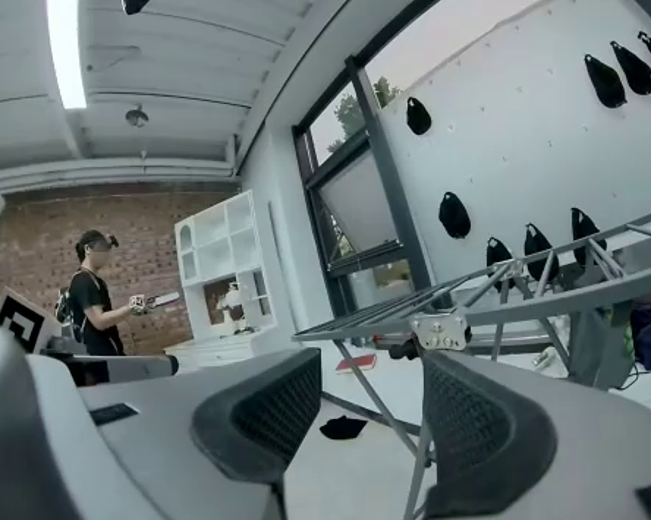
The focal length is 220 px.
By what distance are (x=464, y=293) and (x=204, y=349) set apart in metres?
1.762

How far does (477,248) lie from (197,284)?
2346mm

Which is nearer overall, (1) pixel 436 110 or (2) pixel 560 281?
(2) pixel 560 281

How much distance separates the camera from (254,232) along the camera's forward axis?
182.7 centimetres

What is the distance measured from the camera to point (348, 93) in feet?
5.021

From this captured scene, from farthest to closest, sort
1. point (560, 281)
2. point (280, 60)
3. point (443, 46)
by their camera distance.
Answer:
point (280, 60) → point (443, 46) → point (560, 281)

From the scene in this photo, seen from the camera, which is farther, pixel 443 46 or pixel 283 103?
pixel 283 103

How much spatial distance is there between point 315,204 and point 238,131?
139.5 centimetres

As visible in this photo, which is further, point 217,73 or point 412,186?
point 217,73

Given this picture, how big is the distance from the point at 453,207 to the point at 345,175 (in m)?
0.981

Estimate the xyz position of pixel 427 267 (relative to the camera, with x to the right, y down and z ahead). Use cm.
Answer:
(57.0, 4.8, 116.4)

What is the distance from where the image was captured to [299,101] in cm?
175.2

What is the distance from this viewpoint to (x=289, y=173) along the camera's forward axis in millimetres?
1955

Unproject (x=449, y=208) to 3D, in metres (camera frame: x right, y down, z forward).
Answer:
(0.606, -0.251, 0.964)

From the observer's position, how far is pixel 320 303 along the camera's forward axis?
6.057 ft

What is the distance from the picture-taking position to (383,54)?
1181 millimetres

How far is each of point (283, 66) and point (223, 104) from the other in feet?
2.542

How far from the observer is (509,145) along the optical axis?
0.715 metres

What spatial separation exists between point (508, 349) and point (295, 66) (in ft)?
7.750

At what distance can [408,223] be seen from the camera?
117.9 centimetres

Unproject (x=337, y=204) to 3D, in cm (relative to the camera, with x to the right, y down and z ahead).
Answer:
(9.9, -47.0, 184.1)

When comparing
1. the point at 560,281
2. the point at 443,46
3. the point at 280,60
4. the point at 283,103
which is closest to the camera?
the point at 560,281

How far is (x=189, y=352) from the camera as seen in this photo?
64.24 inches
